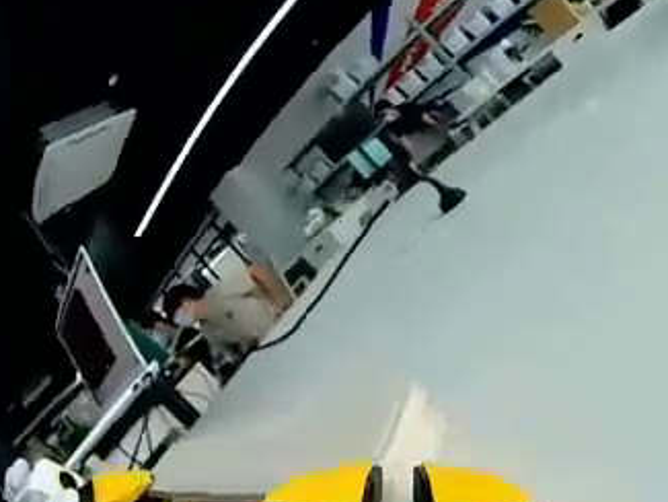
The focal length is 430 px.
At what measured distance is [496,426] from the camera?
5.60 inches

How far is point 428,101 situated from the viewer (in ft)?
15.140

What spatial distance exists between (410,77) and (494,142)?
14.715 ft

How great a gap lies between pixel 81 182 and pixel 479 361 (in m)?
3.769

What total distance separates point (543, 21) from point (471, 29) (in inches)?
86.22

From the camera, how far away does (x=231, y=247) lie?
6.231 meters

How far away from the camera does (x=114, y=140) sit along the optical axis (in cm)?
319.5

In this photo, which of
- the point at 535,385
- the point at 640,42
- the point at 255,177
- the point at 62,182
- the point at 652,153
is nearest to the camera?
the point at 535,385

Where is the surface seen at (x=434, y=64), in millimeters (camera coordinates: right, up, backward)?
(1090, 2146, -4540)

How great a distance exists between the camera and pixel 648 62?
1.151 feet

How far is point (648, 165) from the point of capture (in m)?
0.196

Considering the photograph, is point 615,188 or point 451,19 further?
point 451,19

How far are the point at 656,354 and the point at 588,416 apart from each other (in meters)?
0.029

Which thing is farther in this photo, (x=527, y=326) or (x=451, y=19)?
(x=451, y=19)

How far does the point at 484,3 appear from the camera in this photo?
13.169 feet

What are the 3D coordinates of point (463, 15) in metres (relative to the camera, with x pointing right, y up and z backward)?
(1.353, 2.666, -4.185)

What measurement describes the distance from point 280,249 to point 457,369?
5.710 metres

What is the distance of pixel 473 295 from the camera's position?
258mm

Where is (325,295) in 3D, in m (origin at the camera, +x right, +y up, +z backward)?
(-0.014, -0.074, -0.724)

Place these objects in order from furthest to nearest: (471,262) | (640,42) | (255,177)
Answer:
1. (255,177)
2. (640,42)
3. (471,262)

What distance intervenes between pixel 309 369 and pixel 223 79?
4.330 m

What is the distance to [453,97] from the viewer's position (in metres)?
4.262

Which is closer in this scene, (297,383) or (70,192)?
(297,383)
